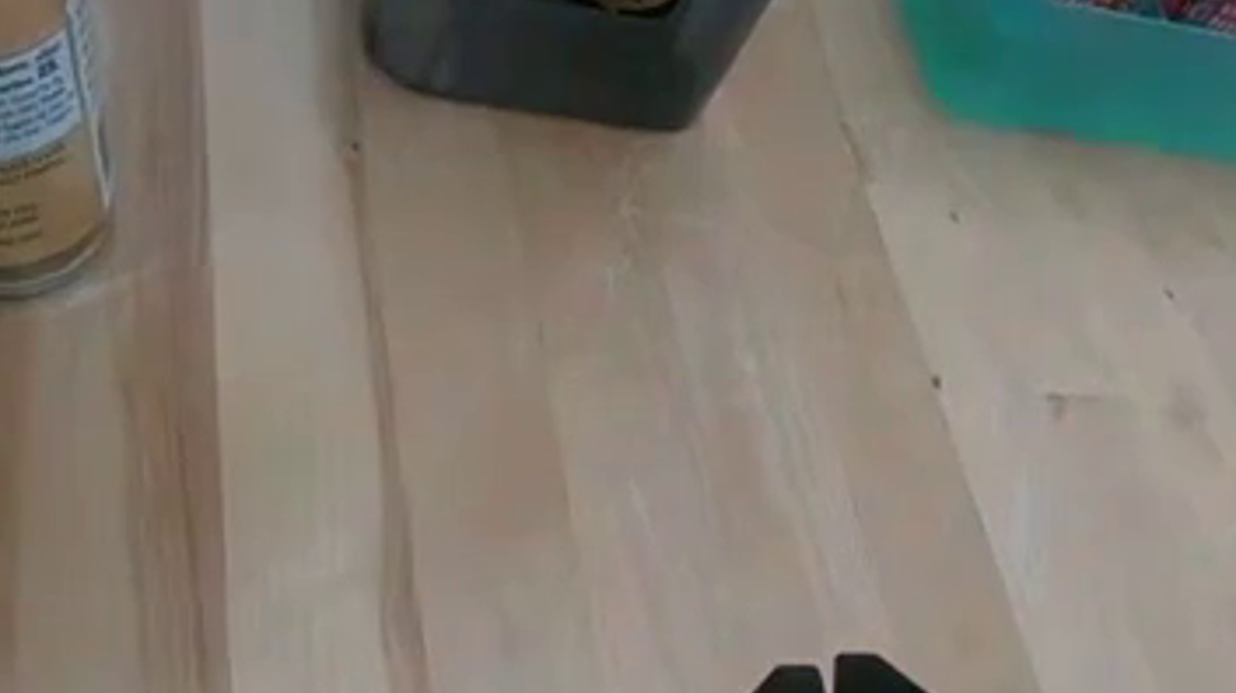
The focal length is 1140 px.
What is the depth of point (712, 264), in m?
0.40
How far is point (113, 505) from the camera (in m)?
0.29
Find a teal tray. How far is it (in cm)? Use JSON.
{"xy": [1087, 71], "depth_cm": 47.0}
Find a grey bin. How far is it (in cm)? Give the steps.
Position in the image: (481, 36)
Edge pixels: (369, 1), (768, 1)
Apparent span = 768 - 369 = 399 px
Actual span ≈ 13.0 cm
Depth = focal length * actual span / apparent span = 1140 * 13.0 / 399 = 37.1 cm
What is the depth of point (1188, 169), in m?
0.52
